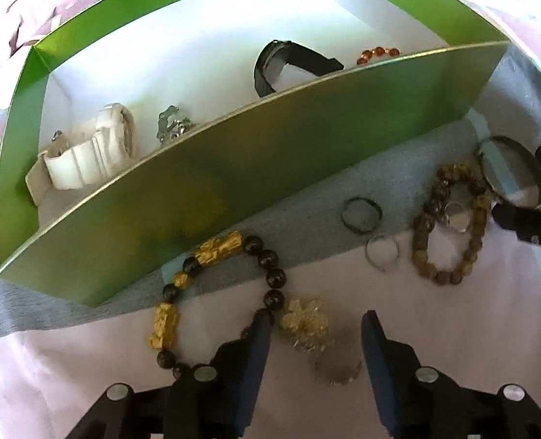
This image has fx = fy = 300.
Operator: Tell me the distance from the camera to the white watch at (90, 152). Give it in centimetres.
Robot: 13.4
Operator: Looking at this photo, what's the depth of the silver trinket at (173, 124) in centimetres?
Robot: 17.7
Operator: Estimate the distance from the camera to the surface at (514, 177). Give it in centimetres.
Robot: 15.1
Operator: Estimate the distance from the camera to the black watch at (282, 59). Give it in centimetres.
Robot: 18.4
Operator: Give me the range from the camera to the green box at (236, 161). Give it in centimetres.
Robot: 10.9
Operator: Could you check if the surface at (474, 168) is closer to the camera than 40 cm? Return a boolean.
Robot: true
